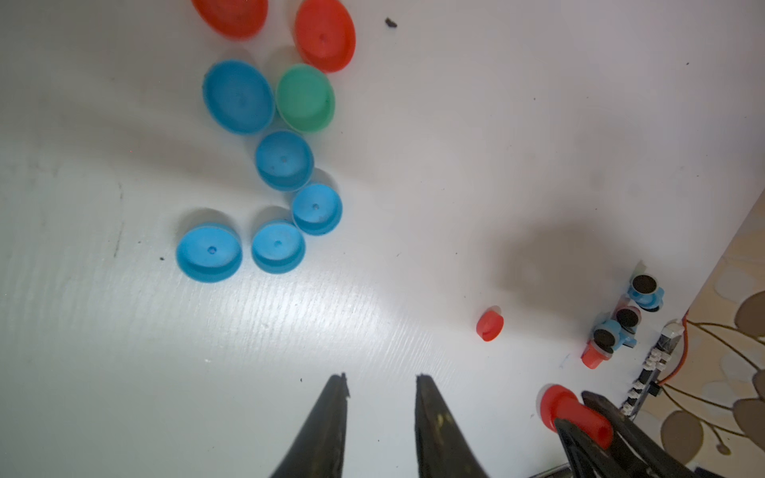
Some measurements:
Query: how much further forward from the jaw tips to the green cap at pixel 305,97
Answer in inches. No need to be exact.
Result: 3
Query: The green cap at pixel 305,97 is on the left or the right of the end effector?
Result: left
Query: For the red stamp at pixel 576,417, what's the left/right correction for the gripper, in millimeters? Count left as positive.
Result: -122
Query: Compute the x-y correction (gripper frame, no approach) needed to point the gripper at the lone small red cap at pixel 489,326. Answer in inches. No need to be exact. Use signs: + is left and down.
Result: (-4, 4)
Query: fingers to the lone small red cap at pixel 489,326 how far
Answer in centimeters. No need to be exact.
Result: 18
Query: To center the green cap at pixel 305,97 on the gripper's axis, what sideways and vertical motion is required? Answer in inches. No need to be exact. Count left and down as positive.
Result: (1, -3)
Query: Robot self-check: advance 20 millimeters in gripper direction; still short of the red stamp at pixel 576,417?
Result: yes
